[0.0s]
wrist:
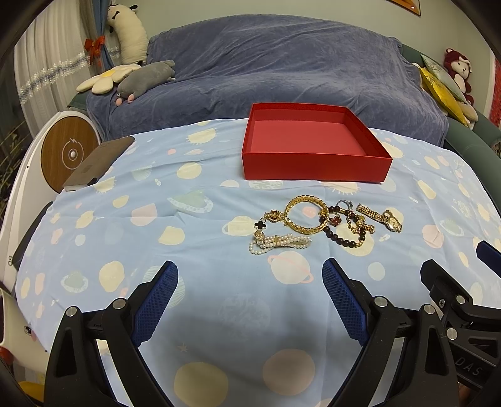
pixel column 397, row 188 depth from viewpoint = 26.8 centimeters.
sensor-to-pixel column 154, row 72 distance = 87.6 centimeters.
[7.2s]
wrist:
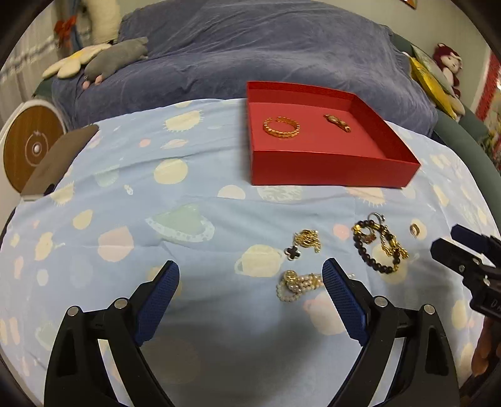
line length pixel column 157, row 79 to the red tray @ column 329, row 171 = 81.2 centimeters.
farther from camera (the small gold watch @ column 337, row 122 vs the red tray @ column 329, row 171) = The small gold watch.
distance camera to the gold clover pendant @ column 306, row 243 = 17.7 centimeters.
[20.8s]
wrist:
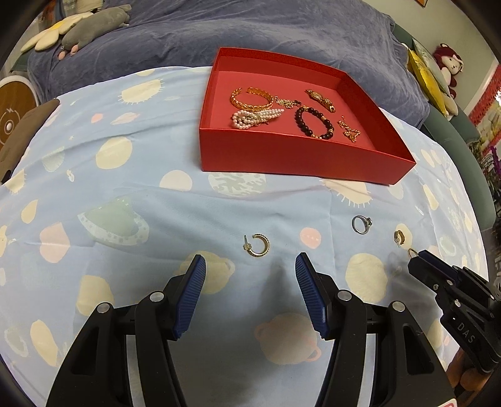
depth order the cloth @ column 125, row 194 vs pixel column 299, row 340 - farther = The cloth @ column 125, row 194.
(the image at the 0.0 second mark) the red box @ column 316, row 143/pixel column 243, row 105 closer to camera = The red box @ column 316, row 143.
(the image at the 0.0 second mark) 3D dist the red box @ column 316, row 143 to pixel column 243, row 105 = 57.5 centimeters.
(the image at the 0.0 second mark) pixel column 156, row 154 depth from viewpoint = 37.2 centimeters.
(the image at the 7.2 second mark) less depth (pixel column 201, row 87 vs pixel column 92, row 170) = Pixel column 92, row 170.
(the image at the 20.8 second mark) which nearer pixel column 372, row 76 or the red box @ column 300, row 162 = The red box @ column 300, row 162.
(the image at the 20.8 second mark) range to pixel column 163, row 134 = 18.1 centimeters.
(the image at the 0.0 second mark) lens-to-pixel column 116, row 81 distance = 78.7 centimeters.
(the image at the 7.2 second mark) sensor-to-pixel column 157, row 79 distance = 61.0 centimeters.
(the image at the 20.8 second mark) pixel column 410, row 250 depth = 17.0 centimeters.
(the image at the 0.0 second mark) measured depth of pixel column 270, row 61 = 91.9 centimeters.
